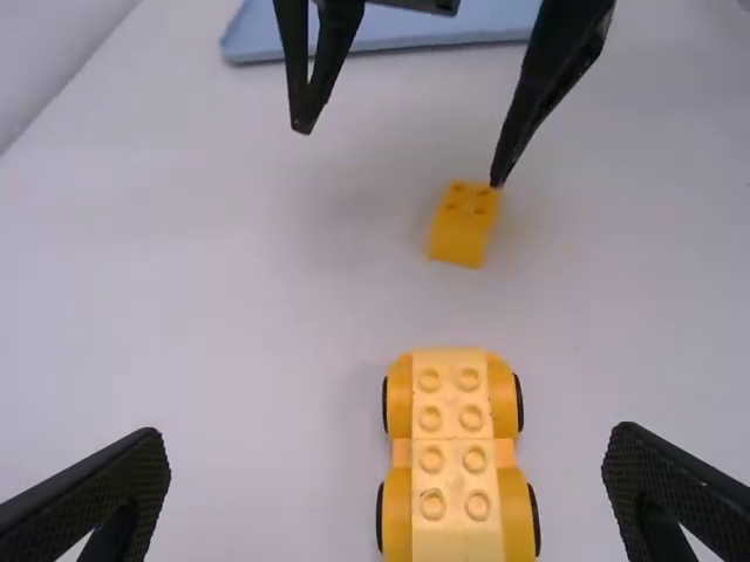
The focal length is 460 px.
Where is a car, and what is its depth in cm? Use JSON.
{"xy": [458, 464], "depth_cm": 17.2}
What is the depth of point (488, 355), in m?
0.211
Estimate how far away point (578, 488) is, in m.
0.196
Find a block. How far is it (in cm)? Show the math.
Pixel: (465, 225)
Endpoints: (452, 263), (476, 183)
Apparent size = √((476 − 452)² + (263 − 183)²) = 84 px
Actual size ≈ 5.1 cm
Depth = focal length × actual size / apparent size = 460 × 5.1 / 84 = 27.9 cm
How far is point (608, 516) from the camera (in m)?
0.188
